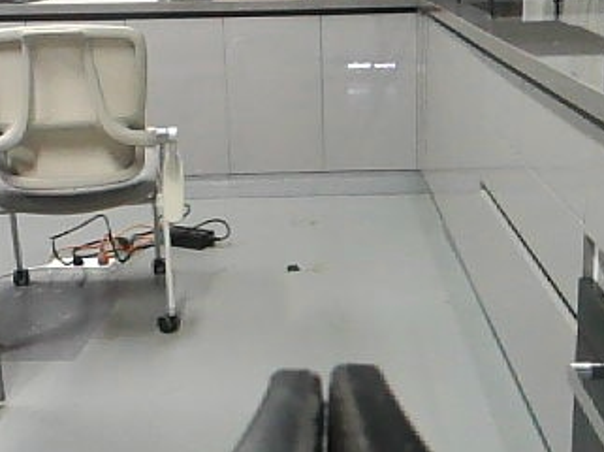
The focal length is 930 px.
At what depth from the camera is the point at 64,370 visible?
2.441 metres

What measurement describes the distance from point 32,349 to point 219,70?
5.642ft

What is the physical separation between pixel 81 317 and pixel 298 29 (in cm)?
164.2

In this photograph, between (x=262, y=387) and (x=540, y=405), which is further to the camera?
(x=262, y=387)

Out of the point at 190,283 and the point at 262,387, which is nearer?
the point at 262,387

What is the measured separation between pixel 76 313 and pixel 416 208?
1.542 metres

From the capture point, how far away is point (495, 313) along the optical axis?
2426 mm

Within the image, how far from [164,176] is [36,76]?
0.437m

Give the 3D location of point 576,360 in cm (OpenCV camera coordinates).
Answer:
(47.2, 23.1, 160.3)

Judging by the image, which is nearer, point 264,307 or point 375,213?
point 264,307

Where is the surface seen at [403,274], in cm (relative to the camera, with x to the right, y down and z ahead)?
(33.2, 15.6, 303.9)

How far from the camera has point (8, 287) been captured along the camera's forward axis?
3064mm

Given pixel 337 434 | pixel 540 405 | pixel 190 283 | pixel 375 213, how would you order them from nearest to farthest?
pixel 337 434, pixel 540 405, pixel 190 283, pixel 375 213

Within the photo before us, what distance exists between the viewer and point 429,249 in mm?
3266

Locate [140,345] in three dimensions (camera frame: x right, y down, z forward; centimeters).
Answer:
(-44.2, 32.6, 257.6)

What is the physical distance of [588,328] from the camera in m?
1.499

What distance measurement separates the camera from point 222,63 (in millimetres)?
3915

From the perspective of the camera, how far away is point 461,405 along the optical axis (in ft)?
7.097

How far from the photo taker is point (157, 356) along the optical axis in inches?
98.46

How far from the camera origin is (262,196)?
13.357 feet

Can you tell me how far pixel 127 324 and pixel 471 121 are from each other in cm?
114.5

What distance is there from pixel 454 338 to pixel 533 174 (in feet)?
2.633

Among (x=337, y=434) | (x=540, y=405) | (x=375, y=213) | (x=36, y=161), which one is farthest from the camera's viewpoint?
(x=375, y=213)
